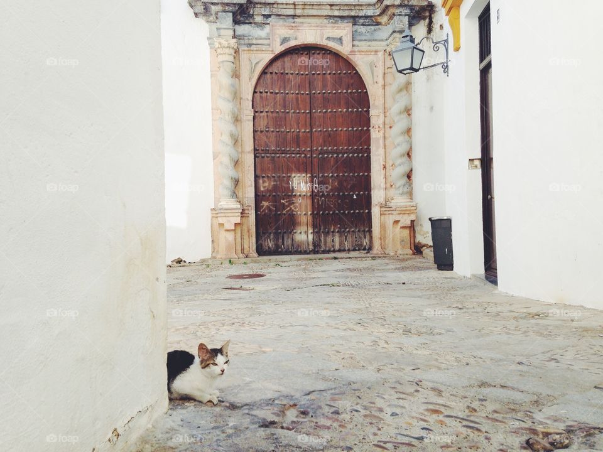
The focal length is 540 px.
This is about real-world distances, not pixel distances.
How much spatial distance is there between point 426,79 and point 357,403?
7.40m

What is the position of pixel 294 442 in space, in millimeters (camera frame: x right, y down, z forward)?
(-21, 616, 1535)

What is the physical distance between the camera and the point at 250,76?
28.1 feet

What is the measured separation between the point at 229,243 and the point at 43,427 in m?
7.15

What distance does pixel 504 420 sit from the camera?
5.56 ft

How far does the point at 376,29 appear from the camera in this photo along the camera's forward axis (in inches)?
346

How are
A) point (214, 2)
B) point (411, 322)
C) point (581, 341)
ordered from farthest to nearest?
point (214, 2)
point (411, 322)
point (581, 341)

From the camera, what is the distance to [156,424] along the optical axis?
1642mm

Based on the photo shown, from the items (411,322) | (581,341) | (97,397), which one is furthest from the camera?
(411,322)

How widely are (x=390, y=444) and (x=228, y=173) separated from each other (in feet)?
23.0

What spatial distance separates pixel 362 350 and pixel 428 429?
0.96 metres

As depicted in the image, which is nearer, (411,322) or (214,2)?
(411,322)

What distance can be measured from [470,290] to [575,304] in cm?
118

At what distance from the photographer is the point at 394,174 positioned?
28.1 ft

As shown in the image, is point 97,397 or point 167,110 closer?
point 97,397

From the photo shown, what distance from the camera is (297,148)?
877 centimetres

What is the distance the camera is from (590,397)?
6.11 ft

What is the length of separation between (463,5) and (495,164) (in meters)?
2.00

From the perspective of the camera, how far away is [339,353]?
2.52 m

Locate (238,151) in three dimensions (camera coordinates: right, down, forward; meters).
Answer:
(-0.99, -1.17, 8.48)

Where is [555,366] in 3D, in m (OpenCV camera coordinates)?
(1.06, 0.58, 2.25)

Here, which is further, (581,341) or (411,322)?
(411,322)

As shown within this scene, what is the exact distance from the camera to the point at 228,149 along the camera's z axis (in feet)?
27.1
